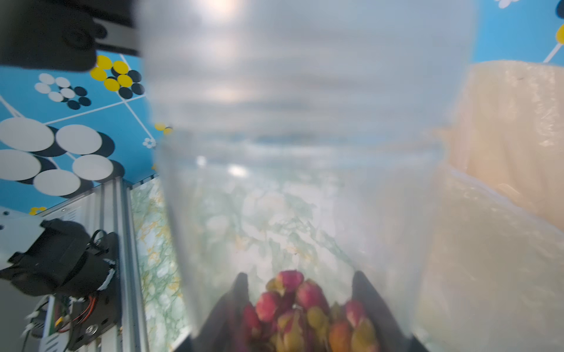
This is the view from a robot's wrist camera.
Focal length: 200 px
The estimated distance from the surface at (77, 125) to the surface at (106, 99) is 91 mm.
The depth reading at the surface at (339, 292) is 141 mm.
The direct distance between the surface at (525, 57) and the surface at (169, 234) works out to 751 mm.
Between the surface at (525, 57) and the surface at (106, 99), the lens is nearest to the surface at (525, 57).
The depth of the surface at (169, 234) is 437 mm.
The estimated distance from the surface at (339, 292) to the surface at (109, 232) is 551 mm.
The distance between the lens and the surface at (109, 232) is 449 mm.
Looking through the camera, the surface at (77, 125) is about 478 mm away.
